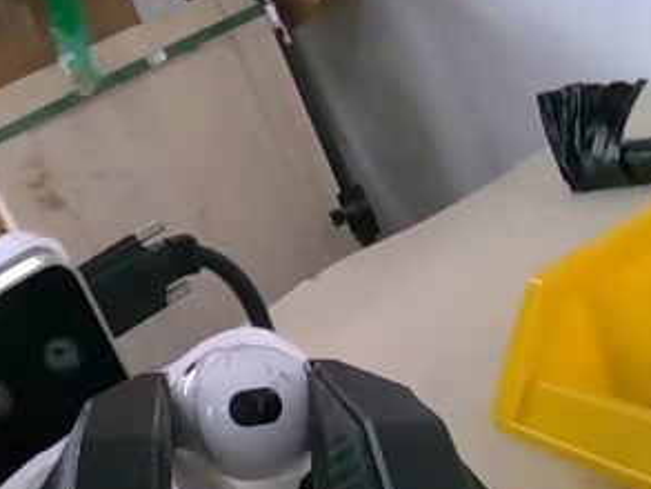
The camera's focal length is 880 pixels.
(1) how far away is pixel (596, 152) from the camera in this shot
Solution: 0.761 m
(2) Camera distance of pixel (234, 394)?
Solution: 0.100 m
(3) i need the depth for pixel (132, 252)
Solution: 0.214 m
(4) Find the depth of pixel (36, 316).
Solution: 0.187 m
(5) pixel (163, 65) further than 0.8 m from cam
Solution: yes
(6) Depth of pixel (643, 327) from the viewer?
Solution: 0.420 m
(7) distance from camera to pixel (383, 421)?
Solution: 0.079 m
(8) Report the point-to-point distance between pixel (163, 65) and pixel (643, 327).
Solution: 0.961 m
